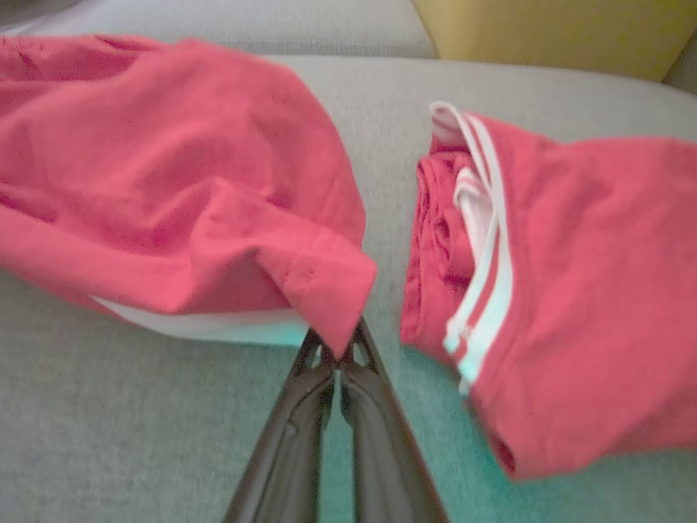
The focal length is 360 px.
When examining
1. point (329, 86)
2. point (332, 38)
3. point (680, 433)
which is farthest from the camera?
point (332, 38)

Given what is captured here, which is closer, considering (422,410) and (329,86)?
(422,410)

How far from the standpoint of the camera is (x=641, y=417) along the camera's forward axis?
10.5cm

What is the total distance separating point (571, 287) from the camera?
13.7cm

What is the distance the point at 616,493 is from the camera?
117 millimetres

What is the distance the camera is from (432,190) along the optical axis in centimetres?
17.9

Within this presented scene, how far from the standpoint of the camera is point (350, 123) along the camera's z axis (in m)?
0.244

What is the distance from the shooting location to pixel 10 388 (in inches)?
4.73

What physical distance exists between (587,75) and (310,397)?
1.522 ft

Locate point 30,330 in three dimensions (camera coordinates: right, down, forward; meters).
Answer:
(-0.127, 0.027, 0.133)

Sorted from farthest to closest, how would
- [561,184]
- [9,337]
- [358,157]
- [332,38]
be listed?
[332,38] → [358,157] → [561,184] → [9,337]

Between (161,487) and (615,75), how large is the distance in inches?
26.88

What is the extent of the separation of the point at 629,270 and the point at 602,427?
0.066 m

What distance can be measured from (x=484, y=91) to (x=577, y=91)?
0.096 metres

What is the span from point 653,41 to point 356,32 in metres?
0.391

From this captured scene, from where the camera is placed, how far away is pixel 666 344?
11.9 centimetres

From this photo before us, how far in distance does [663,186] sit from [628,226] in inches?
1.17

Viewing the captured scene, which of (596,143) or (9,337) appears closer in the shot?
(9,337)

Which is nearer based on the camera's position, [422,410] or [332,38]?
[422,410]

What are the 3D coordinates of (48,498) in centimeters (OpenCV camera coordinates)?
(-9.8, 7.7, 10.3)

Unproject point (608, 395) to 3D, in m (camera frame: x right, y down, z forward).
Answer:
(0.080, 0.042, 0.110)

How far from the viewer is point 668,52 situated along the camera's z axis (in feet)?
1.635

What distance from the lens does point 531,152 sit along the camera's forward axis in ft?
0.565
